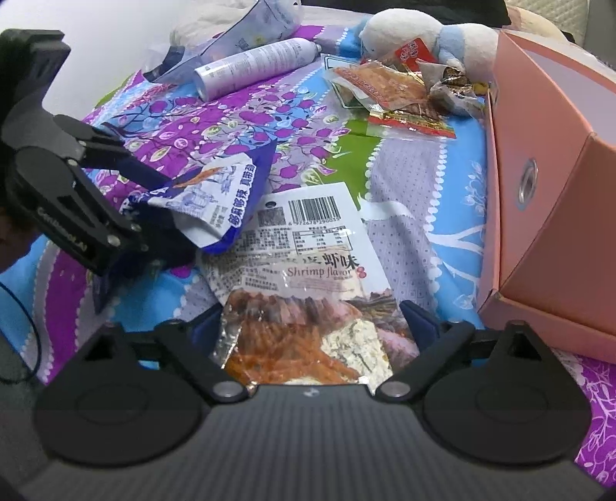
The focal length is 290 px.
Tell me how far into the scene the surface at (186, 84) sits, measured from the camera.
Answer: 396 millimeters
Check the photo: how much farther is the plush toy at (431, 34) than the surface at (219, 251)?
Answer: 159 millimeters
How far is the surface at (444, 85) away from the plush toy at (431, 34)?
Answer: 115 millimeters
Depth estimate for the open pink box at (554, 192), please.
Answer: 77 millimeters
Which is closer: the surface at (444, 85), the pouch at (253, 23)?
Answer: the surface at (444, 85)
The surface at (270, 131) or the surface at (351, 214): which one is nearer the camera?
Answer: the surface at (351, 214)
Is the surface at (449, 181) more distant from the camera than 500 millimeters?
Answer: nope
